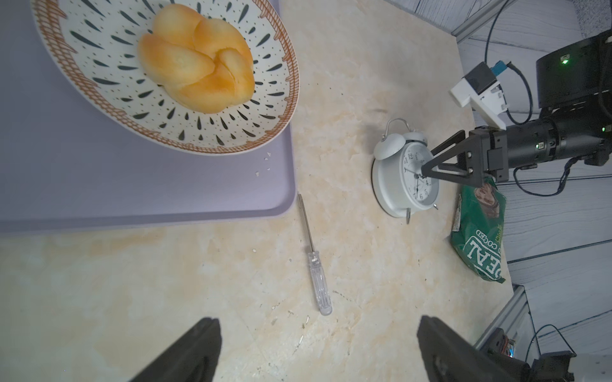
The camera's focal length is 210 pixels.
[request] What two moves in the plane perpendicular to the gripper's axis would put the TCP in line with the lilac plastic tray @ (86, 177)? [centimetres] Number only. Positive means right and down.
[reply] [-17.7, -2.8]
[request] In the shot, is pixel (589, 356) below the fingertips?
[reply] yes
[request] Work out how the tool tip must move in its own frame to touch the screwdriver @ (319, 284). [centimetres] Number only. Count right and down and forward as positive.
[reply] [+1.0, +11.7, +12.9]
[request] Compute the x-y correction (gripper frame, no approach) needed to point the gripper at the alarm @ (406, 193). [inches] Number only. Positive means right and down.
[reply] [+5.6, +1.9]
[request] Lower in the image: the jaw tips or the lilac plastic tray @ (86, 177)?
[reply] the jaw tips
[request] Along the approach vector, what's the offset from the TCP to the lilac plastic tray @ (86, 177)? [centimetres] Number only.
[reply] 9.5
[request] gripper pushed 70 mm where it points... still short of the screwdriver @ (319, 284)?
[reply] yes
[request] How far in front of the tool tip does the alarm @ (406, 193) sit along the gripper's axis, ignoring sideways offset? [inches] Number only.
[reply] 9.0
